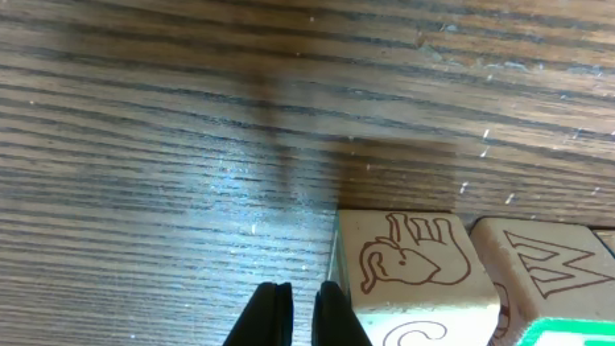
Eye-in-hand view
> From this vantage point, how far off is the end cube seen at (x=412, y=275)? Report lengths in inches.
That's 3.7 in.
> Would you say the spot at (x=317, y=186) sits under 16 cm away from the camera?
Yes
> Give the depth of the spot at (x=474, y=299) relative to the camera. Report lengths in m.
Roughly 0.089 m.
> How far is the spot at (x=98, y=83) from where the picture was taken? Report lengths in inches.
Roughly 3.4 in from the viewpoint.
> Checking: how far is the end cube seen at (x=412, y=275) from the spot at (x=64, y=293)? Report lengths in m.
Around 0.100 m, point to point.
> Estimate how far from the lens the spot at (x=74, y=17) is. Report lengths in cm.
It's roughly 8.0 cm from the lens.
